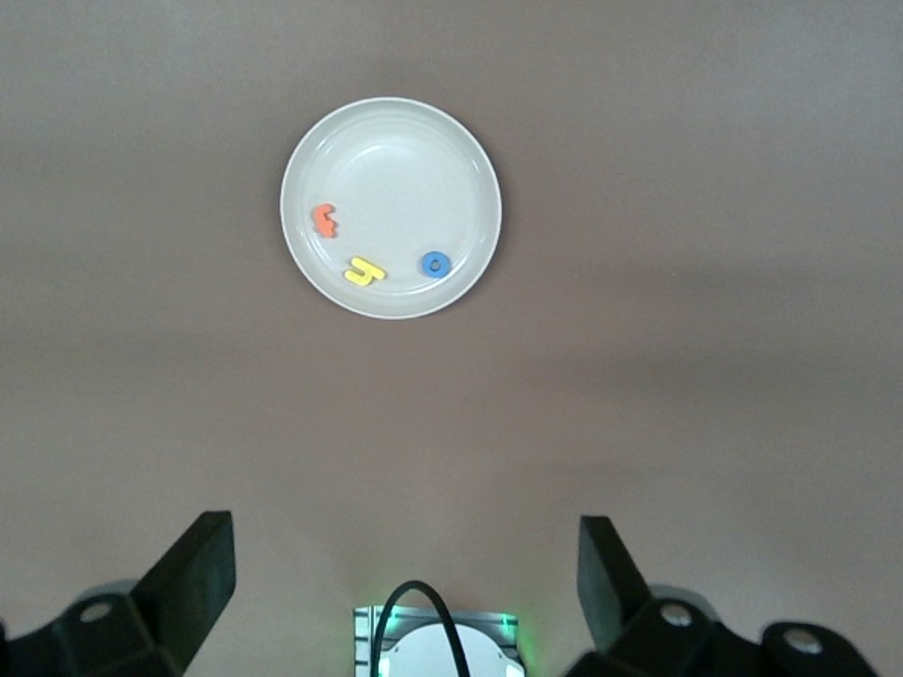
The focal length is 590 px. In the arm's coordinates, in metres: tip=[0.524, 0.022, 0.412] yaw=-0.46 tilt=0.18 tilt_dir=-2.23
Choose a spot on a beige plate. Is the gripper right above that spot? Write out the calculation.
Beige plate: pixel (400, 160)
Where the gripper would land: (450, 252)
Gap right in the picture ~ -0.043 m
Gap up in the picture ~ 0.085 m
Picture right, in the arm's axes = (cos(yaw), sin(yaw)) = (cos(-0.46), sin(-0.46)) = (0.896, -0.444)
Picture up, in the arm's axes = (-sin(yaw), cos(yaw)) = (0.444, 0.896)
Move = gap right * picture right + gap up * picture up = -0.043 * (0.896, -0.444) + 0.085 * (0.444, 0.896) = (-0.001, 0.095) m
Goal = tip + move = (0.524, 0.022) + (-0.001, 0.095) = (0.523, 0.117) m
Length of the move = sqrt((-0.001)**2 + 0.095**2) = 0.095 m
Lined up (within 0.02 m)? 0.095 >= 0.02, so no
